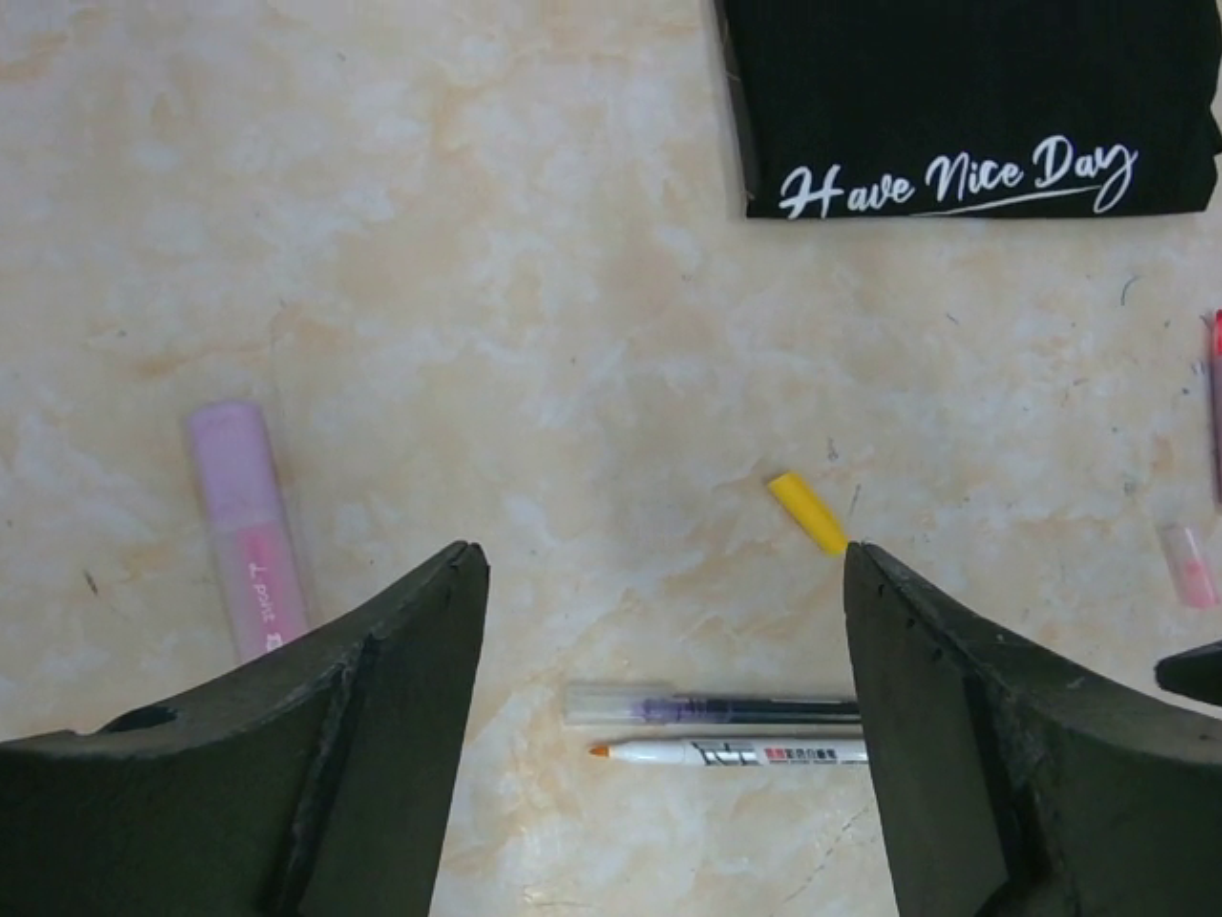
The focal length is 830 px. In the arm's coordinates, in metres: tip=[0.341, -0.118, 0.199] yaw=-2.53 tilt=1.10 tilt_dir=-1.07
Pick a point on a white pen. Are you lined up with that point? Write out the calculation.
White pen: at (701, 753)
Going straight down, the gripper lands at: (570, 610)
Error right in the picture ~ 0.052 m
Error up in the picture ~ -0.055 m
Picture right, in the arm's axes = (cos(yaw), sin(yaw)) = (cos(-2.53), sin(-2.53)) = (-0.819, -0.574)
Picture up, in the arm's axes = (-sin(yaw), cos(yaw)) = (0.574, -0.819)
Move = error right * picture right + error up * picture up = 0.052 * (-0.819, -0.574) + (-0.055) * (0.574, -0.819) = (-0.074, 0.015) m
New position = tip + move = (0.341, -0.118) + (-0.074, 0.015) = (0.267, -0.103) m
Length of the move = sqrt((-0.074)**2 + 0.015**2) = 0.076 m
Lined up (within 0.02 m)? 0.076 >= 0.02, so no
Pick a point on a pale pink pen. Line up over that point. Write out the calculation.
Pale pink pen: at (230, 447)
Going straight down, the gripper lands at: (570, 610)
Error right in the picture ~ -0.124 m
Error up in the picture ~ 0.055 m
Picture right, in the arm's axes = (cos(yaw), sin(yaw)) = (cos(-2.53), sin(-2.53)) = (-0.819, -0.574)
Picture up, in the arm's axes = (-sin(yaw), cos(yaw)) = (0.574, -0.819)
Move = error right * picture right + error up * picture up = -0.124 * (-0.819, -0.574) + 0.055 * (0.574, -0.819) = (0.133, 0.026) m
New position = tip + move = (0.341, -0.118) + (0.133, 0.026) = (0.474, -0.092) m
Length of the move = sqrt(0.133**2 + 0.026**2) = 0.136 m
Lined up already (within 0.02 m)? 0.136 >= 0.02, so no
